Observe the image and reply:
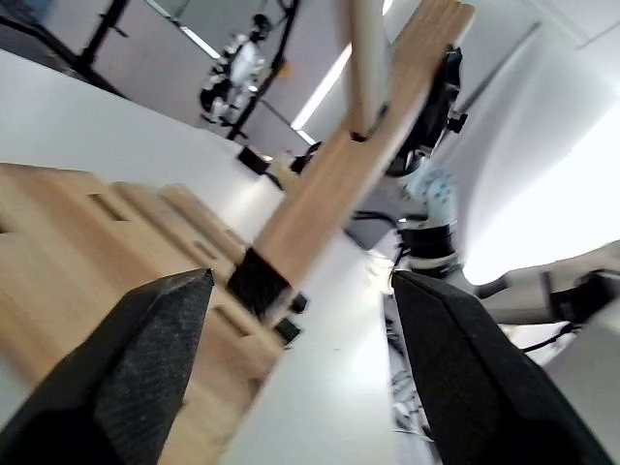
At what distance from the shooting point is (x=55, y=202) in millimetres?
208

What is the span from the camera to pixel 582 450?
0.139ft

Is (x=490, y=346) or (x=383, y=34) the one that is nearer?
(x=490, y=346)

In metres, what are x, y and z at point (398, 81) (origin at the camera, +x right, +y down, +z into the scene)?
(0.054, -0.105, 0.181)

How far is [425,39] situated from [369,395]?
35.7 cm

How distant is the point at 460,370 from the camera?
0.061m

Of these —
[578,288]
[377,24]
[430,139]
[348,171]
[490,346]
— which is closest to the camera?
[490,346]

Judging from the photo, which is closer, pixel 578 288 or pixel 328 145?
pixel 328 145

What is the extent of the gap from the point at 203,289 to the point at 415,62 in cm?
18.9

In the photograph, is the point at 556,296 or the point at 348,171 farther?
the point at 556,296

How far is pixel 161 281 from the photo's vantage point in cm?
7.7

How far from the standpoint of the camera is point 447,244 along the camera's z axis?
37.1cm

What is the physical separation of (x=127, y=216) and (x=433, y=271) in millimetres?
351

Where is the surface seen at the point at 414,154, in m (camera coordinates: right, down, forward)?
(0.093, -0.089, 0.264)

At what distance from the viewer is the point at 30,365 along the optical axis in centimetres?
14.2

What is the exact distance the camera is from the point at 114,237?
0.224 m

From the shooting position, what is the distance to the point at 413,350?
8.3 cm

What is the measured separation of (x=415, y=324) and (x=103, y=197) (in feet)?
0.895

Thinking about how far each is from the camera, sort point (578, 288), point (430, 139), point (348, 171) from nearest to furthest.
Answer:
1. point (348, 171)
2. point (430, 139)
3. point (578, 288)

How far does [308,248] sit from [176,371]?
10.0 cm

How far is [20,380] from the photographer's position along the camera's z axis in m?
0.142

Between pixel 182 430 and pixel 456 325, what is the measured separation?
153 millimetres

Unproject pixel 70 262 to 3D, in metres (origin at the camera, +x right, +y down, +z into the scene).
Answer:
(-0.148, 0.005, 0.181)
